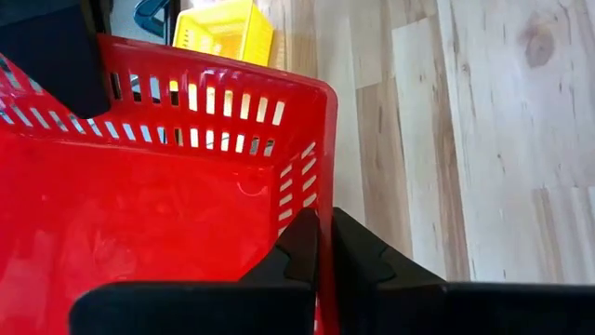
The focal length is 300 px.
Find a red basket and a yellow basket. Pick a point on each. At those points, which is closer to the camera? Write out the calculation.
Red basket: at (153, 191), depth: about 15.4 cm
Yellow basket: at (224, 29), depth: about 39.5 cm
Depths: 15.4 < 39.5
Closer: red basket
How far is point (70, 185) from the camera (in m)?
0.147
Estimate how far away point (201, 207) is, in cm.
15.6
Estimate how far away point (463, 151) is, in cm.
25.0
